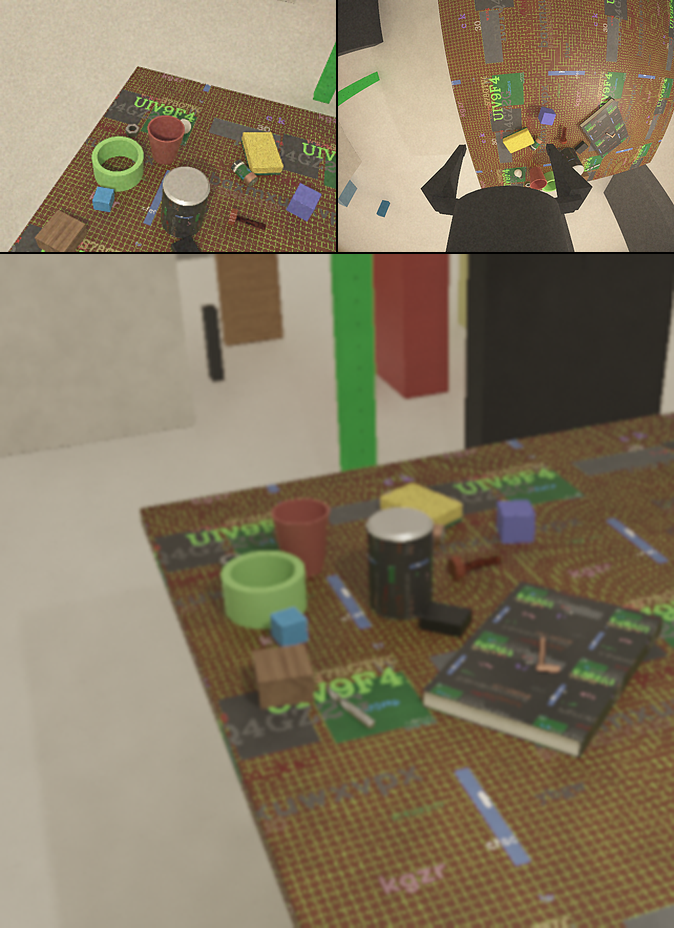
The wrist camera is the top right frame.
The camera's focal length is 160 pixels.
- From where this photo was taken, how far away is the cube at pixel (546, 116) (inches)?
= 18.5
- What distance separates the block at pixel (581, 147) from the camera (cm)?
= 57.8
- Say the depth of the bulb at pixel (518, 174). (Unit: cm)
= 62.2
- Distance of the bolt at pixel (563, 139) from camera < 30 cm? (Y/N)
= N
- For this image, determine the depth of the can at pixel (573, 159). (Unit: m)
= 0.534
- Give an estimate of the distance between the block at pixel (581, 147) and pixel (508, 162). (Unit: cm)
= 30.0
